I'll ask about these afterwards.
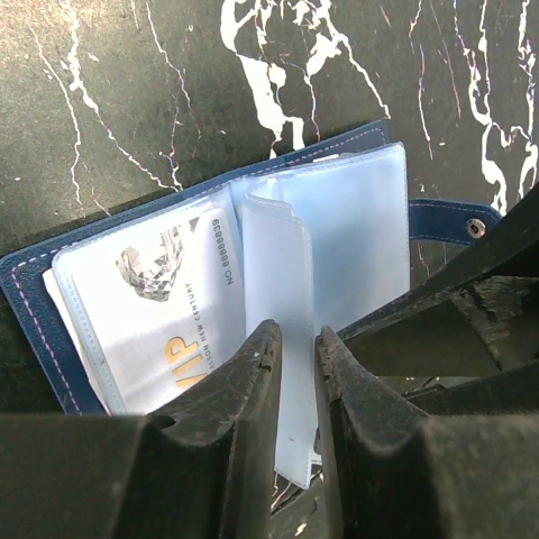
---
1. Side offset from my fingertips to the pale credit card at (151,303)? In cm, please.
Something like 4.6 cm to the left.
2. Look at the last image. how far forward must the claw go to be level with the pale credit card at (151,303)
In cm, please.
It's 0.9 cm.
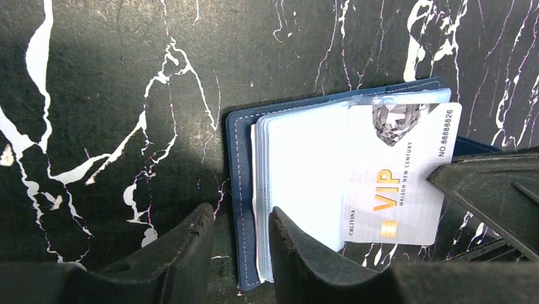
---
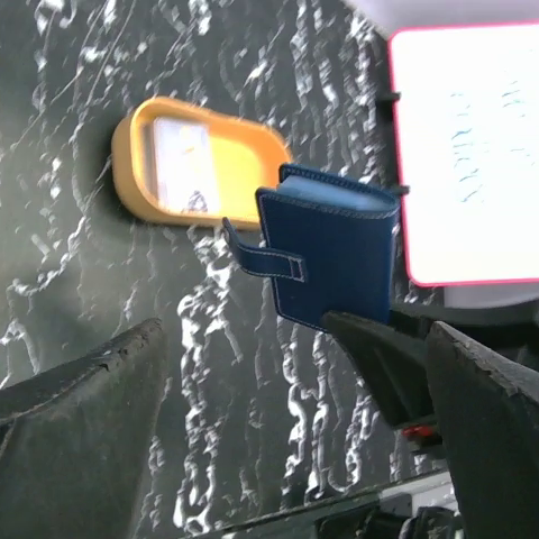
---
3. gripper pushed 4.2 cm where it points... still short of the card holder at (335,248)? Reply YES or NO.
YES
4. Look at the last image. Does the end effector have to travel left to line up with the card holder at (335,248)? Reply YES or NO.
NO
